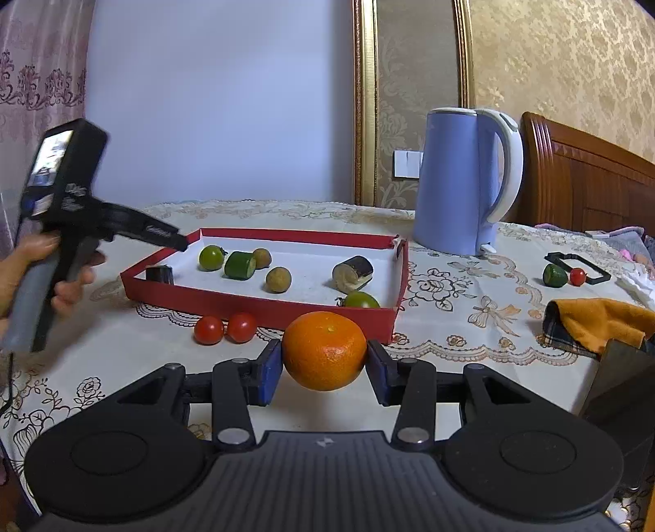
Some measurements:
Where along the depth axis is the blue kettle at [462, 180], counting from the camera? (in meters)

Roughly 0.411m.

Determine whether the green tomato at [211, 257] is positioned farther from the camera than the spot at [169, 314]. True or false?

true

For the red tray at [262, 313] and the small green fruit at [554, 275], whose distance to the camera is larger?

I think the small green fruit.

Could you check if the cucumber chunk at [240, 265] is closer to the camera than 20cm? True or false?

false

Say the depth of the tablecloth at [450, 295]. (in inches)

The camera is 13.0in from the tablecloth at [450, 295].

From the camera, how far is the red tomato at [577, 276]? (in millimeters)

Looks like 331mm.

